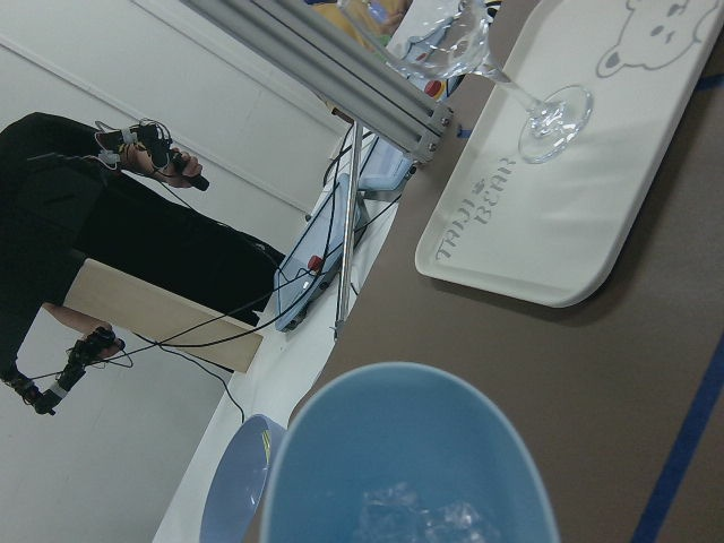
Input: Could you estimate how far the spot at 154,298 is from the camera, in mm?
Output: about 1078 mm
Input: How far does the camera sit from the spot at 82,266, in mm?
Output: about 1030 mm
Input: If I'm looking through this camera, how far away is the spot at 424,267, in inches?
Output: about 18.9 in
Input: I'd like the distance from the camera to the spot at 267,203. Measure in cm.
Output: about 242.8 cm
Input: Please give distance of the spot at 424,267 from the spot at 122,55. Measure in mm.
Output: about 2092 mm
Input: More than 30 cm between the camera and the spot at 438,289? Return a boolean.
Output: true
